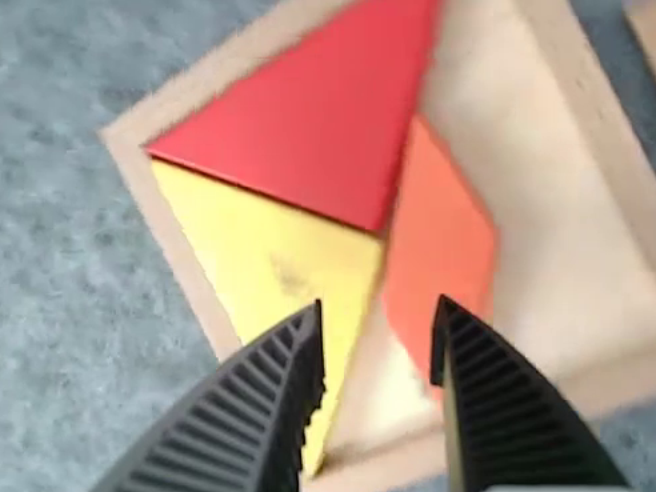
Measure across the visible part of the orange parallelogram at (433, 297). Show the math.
True size ≈ 5.3 cm
Endpoints: (421, 374), (456, 166)
Apparent size = √((456 − 421)² + (374 − 166)²) = 211 px
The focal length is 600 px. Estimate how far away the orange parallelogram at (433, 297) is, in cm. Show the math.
Distance = focal length × true size ÷ apparent size = 600 × 5.3 ÷ 211 = 15.1 cm
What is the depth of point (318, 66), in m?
0.149
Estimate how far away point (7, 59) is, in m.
0.183
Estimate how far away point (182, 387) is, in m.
0.183
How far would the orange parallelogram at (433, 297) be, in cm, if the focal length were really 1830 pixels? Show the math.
Distance = focal length × true size ÷ apparent size = 1830 × 5.3 ÷ 211 = 46.0 cm
